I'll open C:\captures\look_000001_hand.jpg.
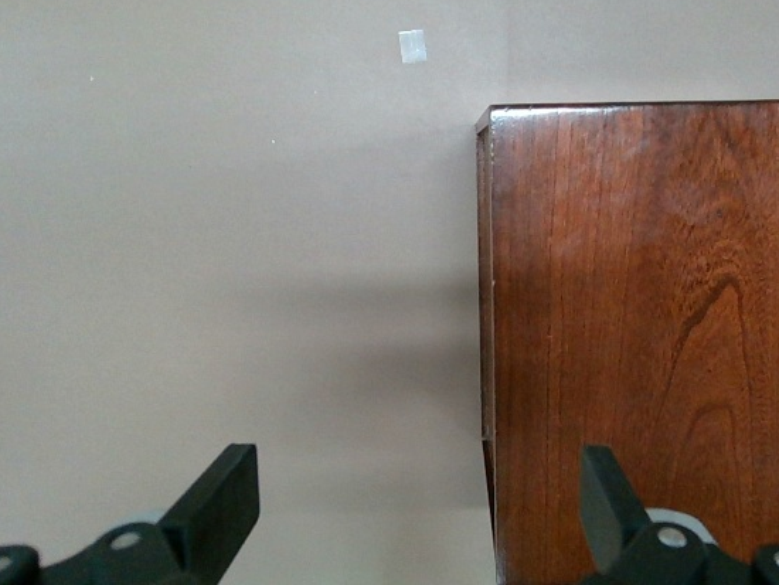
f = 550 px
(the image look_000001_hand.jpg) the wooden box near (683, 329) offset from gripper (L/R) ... right: 16.4 cm
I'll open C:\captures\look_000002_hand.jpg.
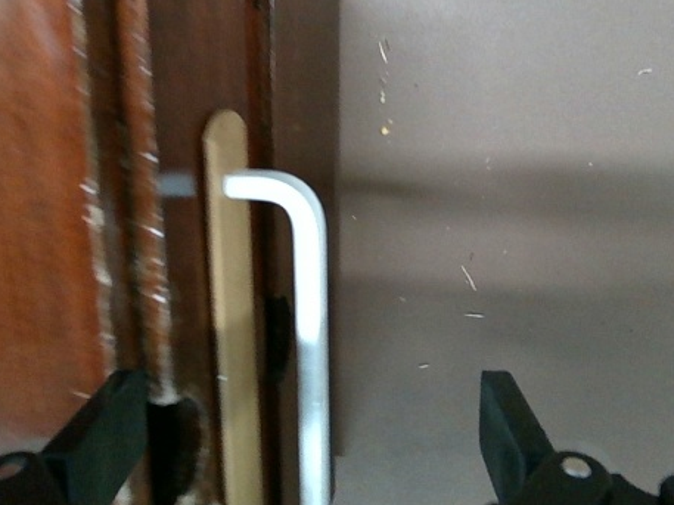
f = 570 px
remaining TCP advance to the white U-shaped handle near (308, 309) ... 2.9 cm
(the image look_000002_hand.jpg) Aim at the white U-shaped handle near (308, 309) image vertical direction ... up
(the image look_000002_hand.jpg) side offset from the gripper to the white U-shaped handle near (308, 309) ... left: 0.3 cm
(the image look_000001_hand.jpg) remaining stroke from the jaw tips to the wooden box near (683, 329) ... 20.4 cm
